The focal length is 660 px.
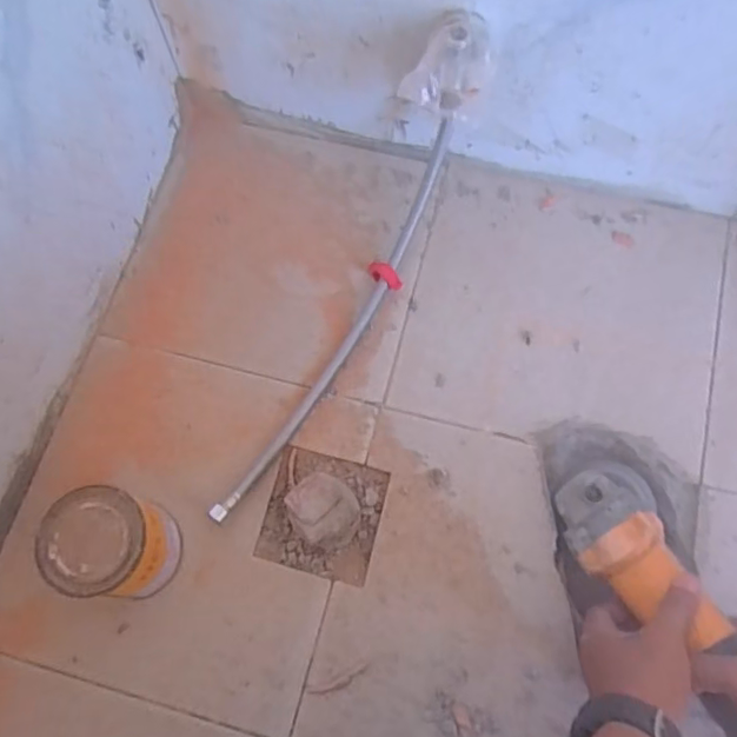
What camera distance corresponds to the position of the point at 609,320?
2.169 feet

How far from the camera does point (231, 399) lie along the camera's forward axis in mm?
637

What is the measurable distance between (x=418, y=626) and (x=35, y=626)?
0.33 metres

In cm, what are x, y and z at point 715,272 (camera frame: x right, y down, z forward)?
(35.4, -9.8, 68.0)

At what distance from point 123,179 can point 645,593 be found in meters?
0.60

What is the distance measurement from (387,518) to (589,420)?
21.0 centimetres

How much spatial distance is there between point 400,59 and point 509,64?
0.325 ft

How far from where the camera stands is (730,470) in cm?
60.6

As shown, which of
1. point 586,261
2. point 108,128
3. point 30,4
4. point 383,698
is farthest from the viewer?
point 586,261

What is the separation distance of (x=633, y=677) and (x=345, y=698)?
9.24 inches

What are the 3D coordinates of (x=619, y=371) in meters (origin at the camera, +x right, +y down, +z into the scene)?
(0.243, 0.003, 0.644)

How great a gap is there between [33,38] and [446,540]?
51.8cm

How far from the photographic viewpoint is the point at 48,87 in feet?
1.70

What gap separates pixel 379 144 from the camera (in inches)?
28.61

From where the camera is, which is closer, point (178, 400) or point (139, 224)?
point (178, 400)

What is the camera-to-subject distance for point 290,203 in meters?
0.72

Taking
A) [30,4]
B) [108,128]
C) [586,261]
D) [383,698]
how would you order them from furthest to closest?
[586,261] > [108,128] > [383,698] > [30,4]

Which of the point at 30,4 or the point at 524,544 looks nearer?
the point at 30,4

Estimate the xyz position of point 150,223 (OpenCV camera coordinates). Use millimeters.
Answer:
(-234, -156, 713)

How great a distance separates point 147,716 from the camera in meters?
0.55

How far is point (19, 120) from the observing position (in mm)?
496

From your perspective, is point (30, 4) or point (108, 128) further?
point (108, 128)

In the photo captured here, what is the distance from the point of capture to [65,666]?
567mm
